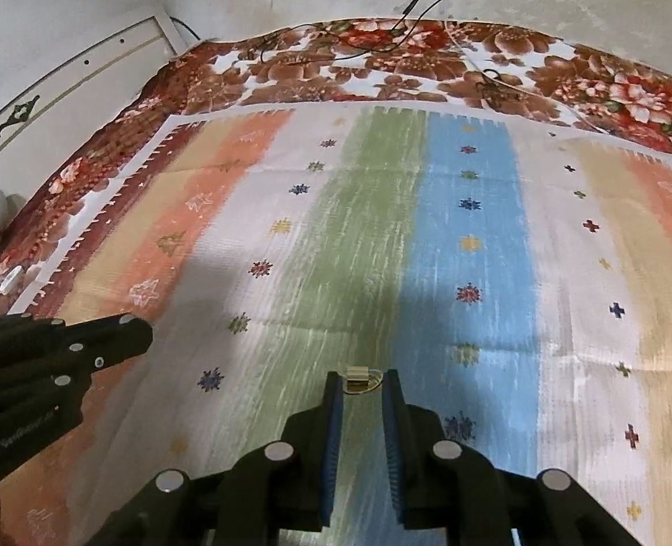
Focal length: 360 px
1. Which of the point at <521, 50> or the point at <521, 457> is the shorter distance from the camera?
the point at <521, 457>
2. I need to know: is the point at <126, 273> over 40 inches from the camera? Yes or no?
no
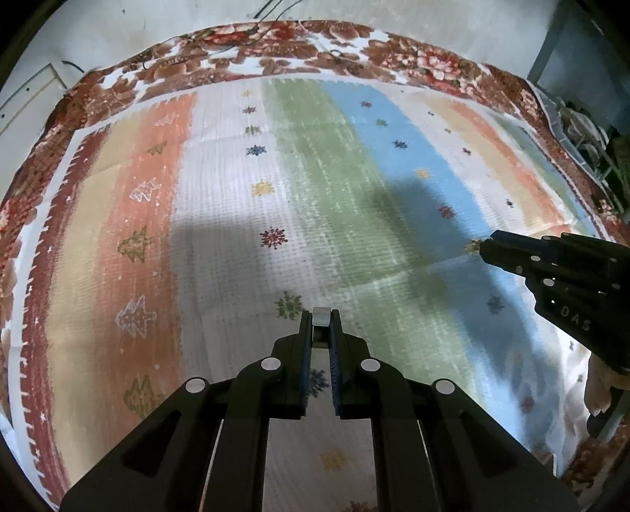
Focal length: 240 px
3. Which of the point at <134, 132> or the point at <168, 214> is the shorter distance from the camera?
the point at <168, 214>
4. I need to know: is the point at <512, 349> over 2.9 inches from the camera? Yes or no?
yes
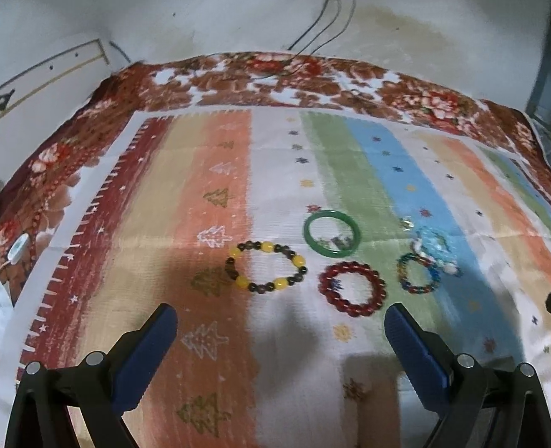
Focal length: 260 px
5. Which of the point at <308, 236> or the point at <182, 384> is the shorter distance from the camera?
the point at <182, 384>
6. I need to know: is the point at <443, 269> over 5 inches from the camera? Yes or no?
yes
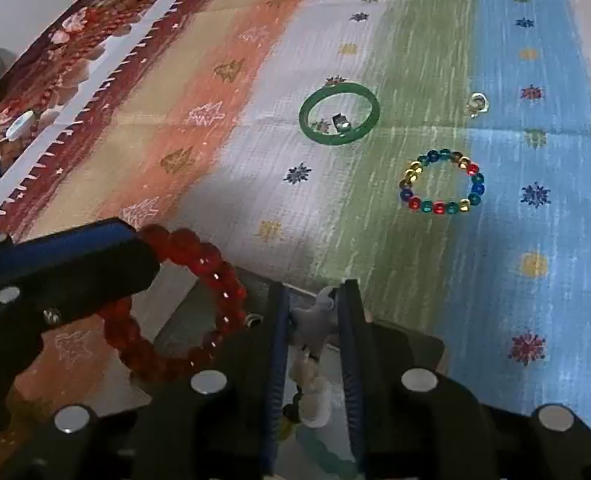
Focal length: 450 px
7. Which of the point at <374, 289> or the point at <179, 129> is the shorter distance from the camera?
the point at <374, 289>
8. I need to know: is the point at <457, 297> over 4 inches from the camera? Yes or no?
yes
